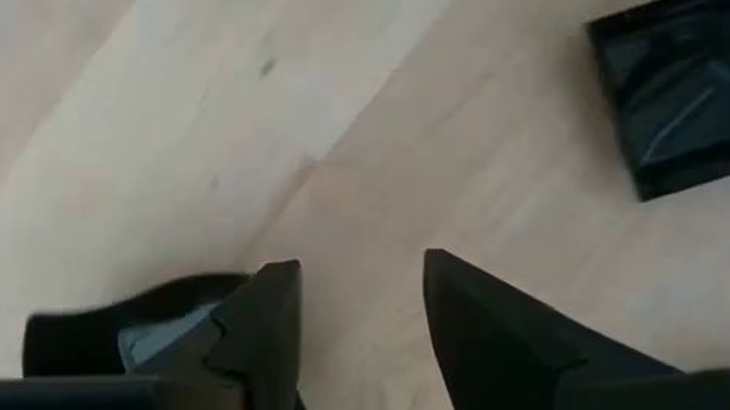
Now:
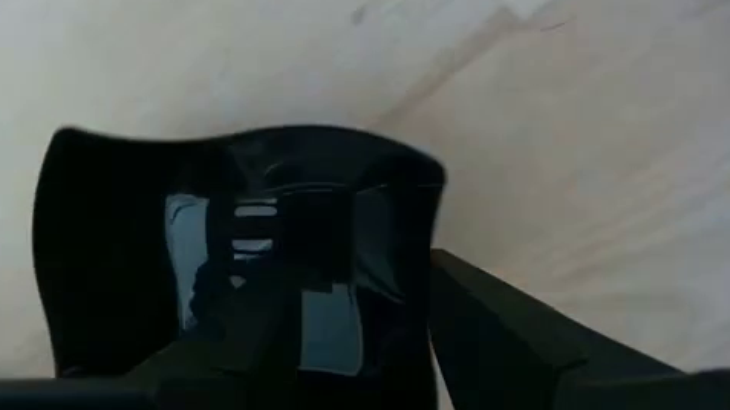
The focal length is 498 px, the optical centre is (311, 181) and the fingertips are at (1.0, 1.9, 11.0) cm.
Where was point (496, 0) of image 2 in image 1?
[300, 152]
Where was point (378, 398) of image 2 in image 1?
out of view
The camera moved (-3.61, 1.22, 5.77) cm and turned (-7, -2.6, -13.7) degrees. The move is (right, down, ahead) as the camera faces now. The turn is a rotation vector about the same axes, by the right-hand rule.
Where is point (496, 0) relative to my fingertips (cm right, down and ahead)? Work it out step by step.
Same point in image 1: (300, 152)
Lens distortion: small
Without the rotation = (300, 152) rotated by (7, 2.6, 13.7) degrees = (337, 92)
Shift in x = 337 - 496 = -159 px
Pixels from centre = 337 - 311 = 26 px
Depth = (focal length · move right - pixels from centre · move ahead) / shift = (498 · (-3.61) - 26 · 5.77) / (-159) = (-1797.78 - 150.02) / (-159) = -1947.8 / (-159) = 12.3 cm
Right of the camera = (x - centre x) · depth / focal length = (496 - 311) · 12.3 / 498 = 4.6 cm
Down from the camera = (y - centre y) · depth / focal length = (0 - 181) · 12.3 / 498 = -4.5 cm
Offset = (right, down, depth) - fingertips = (4.6, -4.5, 12.3) - (1.0, 1.9, 11.0) = (3.6, -6.4, 1.3) cm
If I closed now, would that point be between the fingertips? no
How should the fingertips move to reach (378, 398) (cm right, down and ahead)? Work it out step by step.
Same point in image 1: out of view, so can't triangulate
Depth by eye ≈ 10.6 cm
Right of the camera = (x - centre x) · depth / focal length = (378 - 311) · 10.6 / 498 = 1.4 cm
Down from the camera = (y - centre y) · depth / focal length = (398 - 181) · 10.6 / 498 = 4.6 cm
Offset = (right, down, depth) - fingertips = (1.4, 4.6, 10.6) - (1.0, 1.9, 11.0) = (0.4, 2.7, -0.4) cm
If I closed now, would that point be between the fingertips? no
